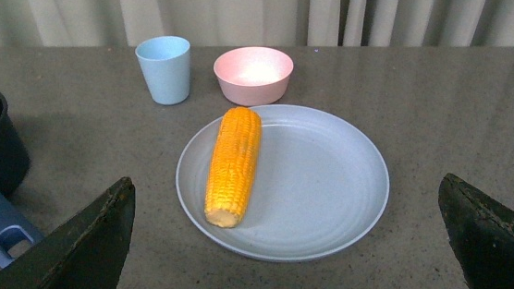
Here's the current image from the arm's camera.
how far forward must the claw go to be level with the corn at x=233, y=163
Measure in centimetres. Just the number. 22.0
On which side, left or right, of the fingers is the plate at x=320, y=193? right
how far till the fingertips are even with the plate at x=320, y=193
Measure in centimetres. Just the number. 22.0
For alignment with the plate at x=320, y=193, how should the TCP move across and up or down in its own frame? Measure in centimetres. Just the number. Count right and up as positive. 6.1, -21.4
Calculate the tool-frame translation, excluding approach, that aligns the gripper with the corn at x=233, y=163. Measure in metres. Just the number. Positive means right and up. -0.031, -0.173
